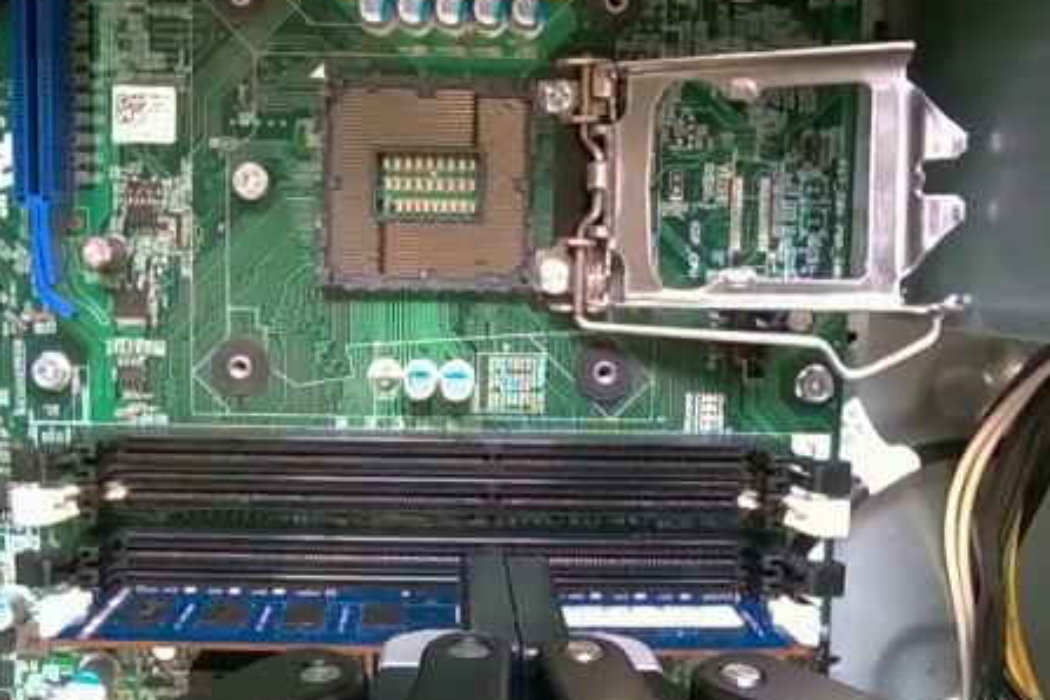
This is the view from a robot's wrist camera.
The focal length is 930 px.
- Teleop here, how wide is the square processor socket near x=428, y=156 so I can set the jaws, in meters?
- My estimate is 0.041 m.
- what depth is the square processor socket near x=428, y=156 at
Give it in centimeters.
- The depth is 18.7 cm.
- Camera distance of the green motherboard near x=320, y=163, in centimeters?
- It's roughly 18.8 cm from the lens.
